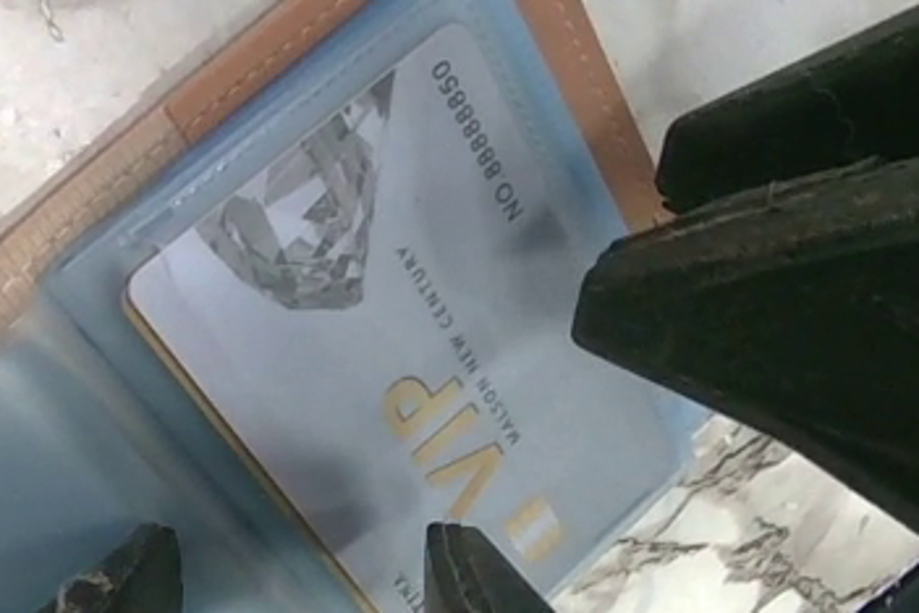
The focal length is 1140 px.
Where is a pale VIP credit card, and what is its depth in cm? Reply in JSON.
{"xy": [354, 307], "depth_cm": 15.6}
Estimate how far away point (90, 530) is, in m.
0.151
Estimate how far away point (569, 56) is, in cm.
16.6
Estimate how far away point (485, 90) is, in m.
0.157
